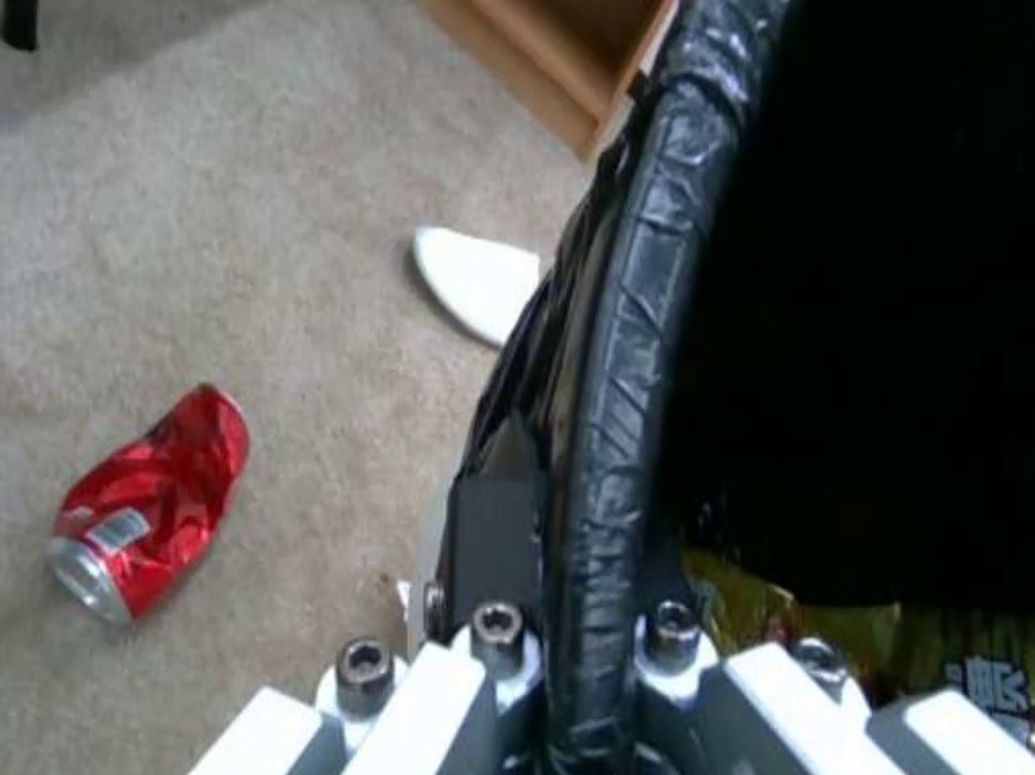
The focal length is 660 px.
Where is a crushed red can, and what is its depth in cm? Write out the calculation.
Location: (150, 500)
Edges: (107, 457), (208, 547)
Apparent span = sqrt((208 - 107)^2 + (547 - 457)^2) = 135 px
Actual span: about 7.9 cm
Distance = focal length * actual span / apparent span = 660 * 7.9 / 135 = 38.6 cm
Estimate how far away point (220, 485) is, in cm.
41.7
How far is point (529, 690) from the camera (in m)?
0.089
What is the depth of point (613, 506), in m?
0.089
